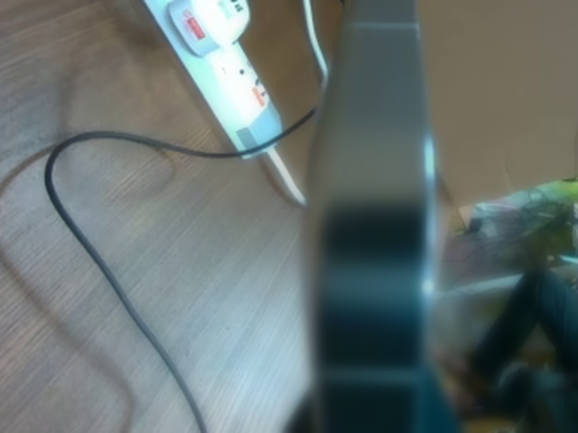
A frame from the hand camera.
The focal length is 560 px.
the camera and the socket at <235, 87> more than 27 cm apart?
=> Yes.
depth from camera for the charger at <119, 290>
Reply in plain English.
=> Roughly 39.0 cm from the viewpoint.
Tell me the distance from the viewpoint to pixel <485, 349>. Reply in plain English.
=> That's 184.4 cm.
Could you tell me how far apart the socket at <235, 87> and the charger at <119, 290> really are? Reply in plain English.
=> Somewhere around 20.3 cm.
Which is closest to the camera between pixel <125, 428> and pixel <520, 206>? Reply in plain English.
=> That would be pixel <125, 428>.
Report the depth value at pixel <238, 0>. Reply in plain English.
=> I'd estimate 46.9 cm.
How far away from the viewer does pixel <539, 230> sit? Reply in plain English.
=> It's about 225.9 cm away.
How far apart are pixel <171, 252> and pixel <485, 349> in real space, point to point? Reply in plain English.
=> ~165.5 cm
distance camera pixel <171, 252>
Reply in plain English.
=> Roughly 43.3 cm from the viewpoint.
